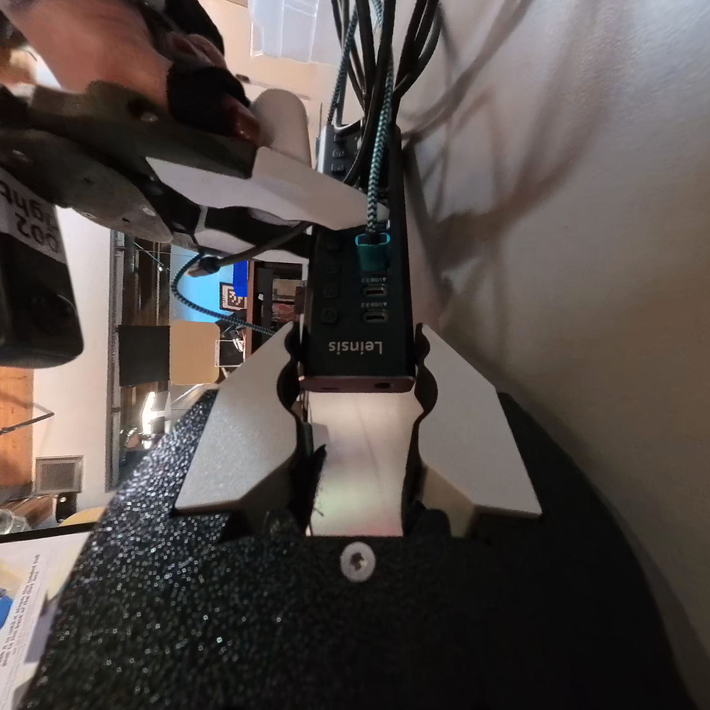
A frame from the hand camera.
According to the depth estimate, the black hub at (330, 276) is 5.5 inches from the camera.
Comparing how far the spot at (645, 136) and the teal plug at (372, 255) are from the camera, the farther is the teal plug at (372, 255).
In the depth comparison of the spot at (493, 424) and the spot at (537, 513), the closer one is the spot at (537, 513).
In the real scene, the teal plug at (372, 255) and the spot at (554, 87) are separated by 3.1 inches, point to point.
